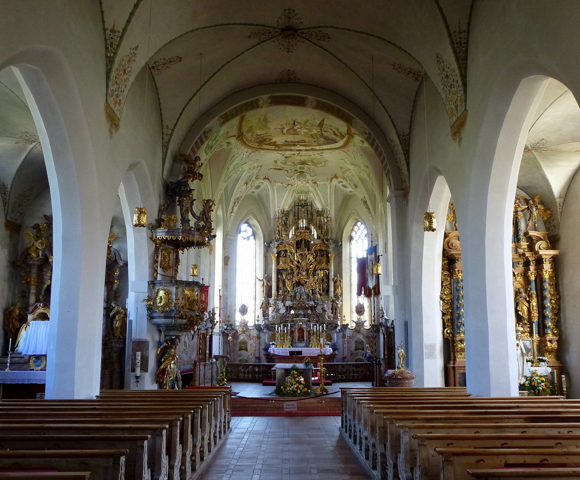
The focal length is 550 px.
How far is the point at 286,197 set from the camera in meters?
26.4

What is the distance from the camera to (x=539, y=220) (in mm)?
15445

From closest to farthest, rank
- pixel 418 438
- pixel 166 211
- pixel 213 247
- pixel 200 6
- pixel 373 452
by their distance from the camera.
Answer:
pixel 418 438, pixel 373 452, pixel 200 6, pixel 166 211, pixel 213 247

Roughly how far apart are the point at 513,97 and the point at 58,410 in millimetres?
7407

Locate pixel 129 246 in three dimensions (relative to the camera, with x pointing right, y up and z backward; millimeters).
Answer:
(-3787, -154, -12938)

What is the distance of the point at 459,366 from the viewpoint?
555 inches

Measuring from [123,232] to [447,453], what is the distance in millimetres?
13370

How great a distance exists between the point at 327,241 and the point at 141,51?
17738mm

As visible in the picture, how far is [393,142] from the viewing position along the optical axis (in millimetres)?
14398

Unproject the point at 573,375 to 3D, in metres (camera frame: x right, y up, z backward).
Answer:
(7.28, -3.49, -14.05)

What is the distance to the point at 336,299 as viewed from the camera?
26234 mm

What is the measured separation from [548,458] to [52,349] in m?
7.29

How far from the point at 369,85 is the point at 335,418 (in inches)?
311

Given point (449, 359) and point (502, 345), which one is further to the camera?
point (449, 359)

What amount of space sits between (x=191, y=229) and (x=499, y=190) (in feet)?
23.8

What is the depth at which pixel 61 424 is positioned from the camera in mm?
4918

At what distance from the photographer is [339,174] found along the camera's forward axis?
77.0 ft

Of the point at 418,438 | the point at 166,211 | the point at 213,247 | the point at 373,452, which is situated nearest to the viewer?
the point at 418,438

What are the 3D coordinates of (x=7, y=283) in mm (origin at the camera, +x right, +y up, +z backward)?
(-6936, -1072, -13414)

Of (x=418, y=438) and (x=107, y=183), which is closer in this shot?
(x=418, y=438)

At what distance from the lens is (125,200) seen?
12.7 meters

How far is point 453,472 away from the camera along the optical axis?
375 cm
